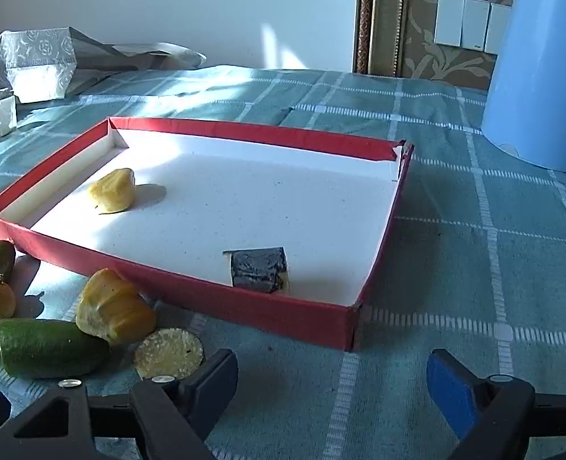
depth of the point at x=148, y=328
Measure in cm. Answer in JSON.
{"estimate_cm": 22.2}
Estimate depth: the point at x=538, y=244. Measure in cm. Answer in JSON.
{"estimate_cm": 28.5}
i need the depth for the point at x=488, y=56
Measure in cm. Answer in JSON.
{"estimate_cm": 62.0}
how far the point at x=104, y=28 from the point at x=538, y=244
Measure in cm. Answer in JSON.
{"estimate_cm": 95.9}
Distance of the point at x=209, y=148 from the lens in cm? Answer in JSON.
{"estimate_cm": 40.2}
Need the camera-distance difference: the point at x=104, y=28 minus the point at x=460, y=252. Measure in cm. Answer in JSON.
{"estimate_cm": 56.3}
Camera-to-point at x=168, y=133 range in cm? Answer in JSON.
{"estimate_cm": 41.4}
